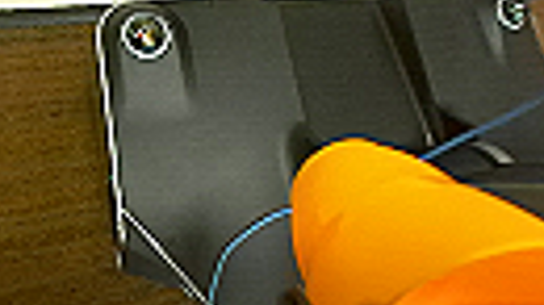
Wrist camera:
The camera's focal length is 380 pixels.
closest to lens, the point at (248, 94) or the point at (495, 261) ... The point at (495, 261)
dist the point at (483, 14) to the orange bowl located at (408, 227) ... 581 millimeters
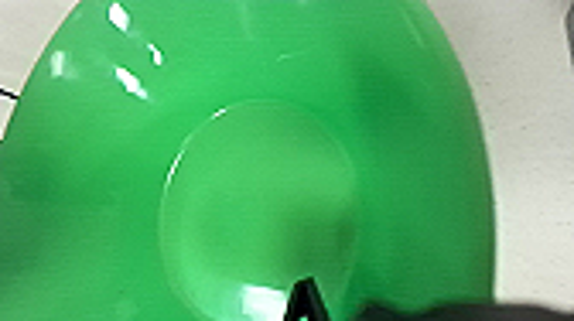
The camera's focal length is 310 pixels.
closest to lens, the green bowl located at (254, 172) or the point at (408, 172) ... The point at (408, 172)
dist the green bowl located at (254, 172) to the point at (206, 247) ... 58 millimeters
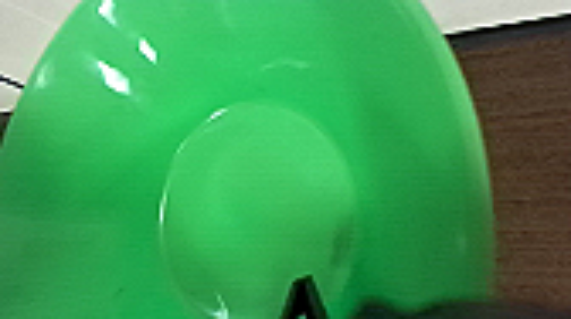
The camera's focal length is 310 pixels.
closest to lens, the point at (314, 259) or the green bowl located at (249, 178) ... The point at (314, 259)
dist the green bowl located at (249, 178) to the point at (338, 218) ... 62 millimeters
